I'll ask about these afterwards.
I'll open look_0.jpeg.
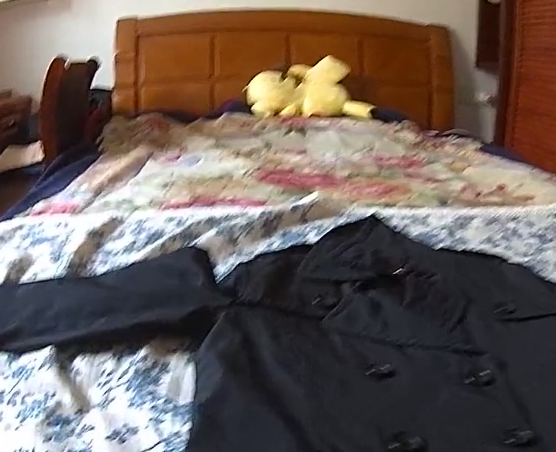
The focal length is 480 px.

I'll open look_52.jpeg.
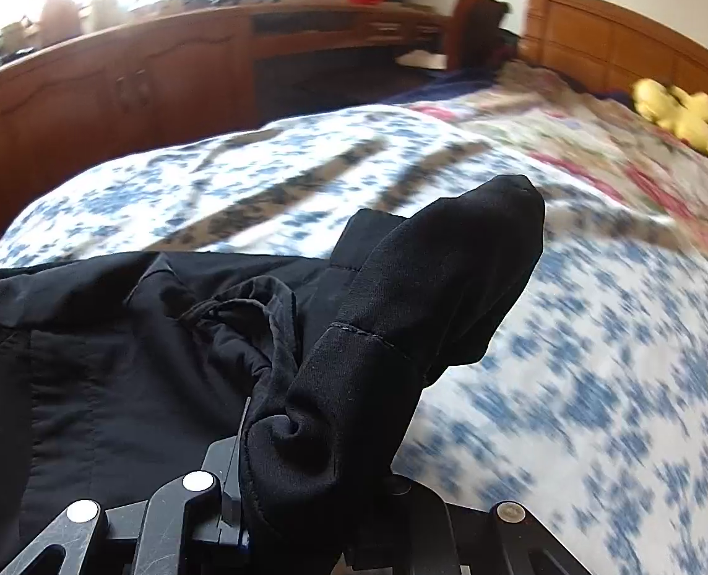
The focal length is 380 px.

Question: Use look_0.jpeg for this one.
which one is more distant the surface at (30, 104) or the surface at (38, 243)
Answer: the surface at (30, 104)

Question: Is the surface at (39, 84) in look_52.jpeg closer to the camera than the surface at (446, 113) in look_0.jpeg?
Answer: yes

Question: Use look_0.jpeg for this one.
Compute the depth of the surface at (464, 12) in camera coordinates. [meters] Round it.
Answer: roughly 2.0 m

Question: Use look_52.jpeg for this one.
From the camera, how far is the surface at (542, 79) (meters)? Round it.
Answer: roughly 1.2 m

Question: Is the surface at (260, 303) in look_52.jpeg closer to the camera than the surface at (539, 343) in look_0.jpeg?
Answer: yes

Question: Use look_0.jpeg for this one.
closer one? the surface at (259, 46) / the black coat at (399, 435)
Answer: the black coat at (399, 435)

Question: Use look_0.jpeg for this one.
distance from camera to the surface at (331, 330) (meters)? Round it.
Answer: roughly 0.5 m

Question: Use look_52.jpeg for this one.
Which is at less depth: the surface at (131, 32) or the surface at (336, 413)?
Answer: the surface at (336, 413)

